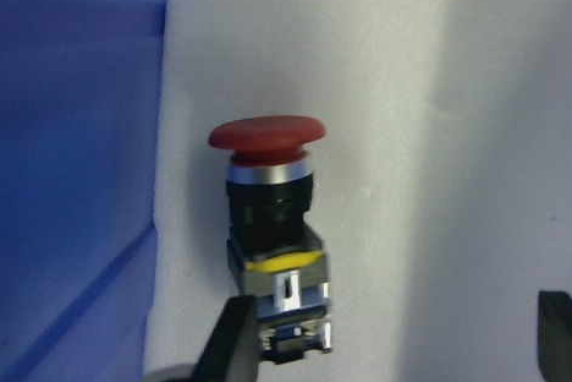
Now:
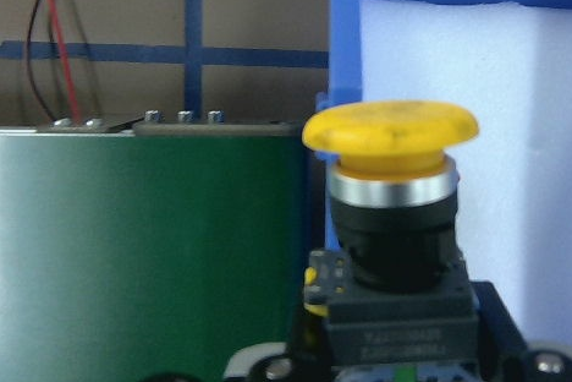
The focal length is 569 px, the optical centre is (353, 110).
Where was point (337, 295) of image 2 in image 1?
moved
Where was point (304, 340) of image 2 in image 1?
on the gripper
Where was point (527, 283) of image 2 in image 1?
[410, 301]
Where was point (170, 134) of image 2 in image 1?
out of view
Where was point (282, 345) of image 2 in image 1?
on the gripper
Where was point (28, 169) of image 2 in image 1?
out of view
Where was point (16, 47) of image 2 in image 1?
out of view
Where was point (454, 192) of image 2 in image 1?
moved
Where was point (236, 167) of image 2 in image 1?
out of view
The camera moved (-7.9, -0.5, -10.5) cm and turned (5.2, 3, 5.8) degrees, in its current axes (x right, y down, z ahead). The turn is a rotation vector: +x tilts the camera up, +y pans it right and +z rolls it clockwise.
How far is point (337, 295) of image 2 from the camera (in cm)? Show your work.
In image 1: it moved, so can't triangulate
Depth by eye ≈ 13.4 cm
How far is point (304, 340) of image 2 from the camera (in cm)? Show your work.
In image 1: it moves with the camera, so can't triangulate
Depth by eye ≈ 12.5 cm
